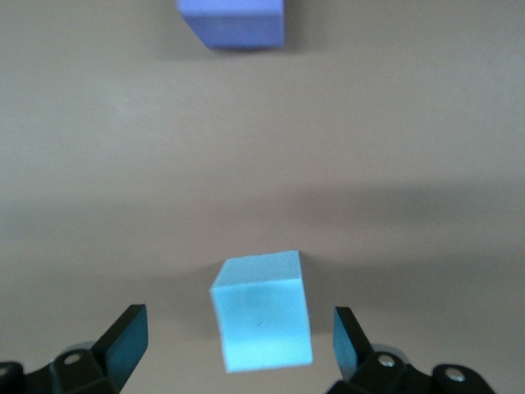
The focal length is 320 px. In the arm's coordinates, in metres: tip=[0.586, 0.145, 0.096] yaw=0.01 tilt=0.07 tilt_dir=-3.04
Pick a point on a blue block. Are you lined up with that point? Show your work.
Blue block: at (257, 290)
Where the gripper would land: (250, 288)
Gap right in the image ≈ 0.005 m
Gap up in the image ≈ -0.002 m
Image right, in the arm's axes = (cos(yaw), sin(yaw)) = (cos(0.01), sin(0.01)) = (1.000, 0.010)
Image up, in the arm's axes = (-sin(yaw), cos(yaw)) = (-0.010, 1.000)
Move = gap right × image right + gap up × image up = 0.005 × (1.000, 0.010) + (-0.002) × (-0.010, 1.000) = (0.005, -0.002) m
Goal = tip + move = (0.586, 0.145) + (0.005, -0.002) = (0.591, 0.143) m
Length of the move = √(0.005² + (-0.002)²) = 0.005 m
Lined up (within 0.02 m)? 0.005 < 0.02, so yes
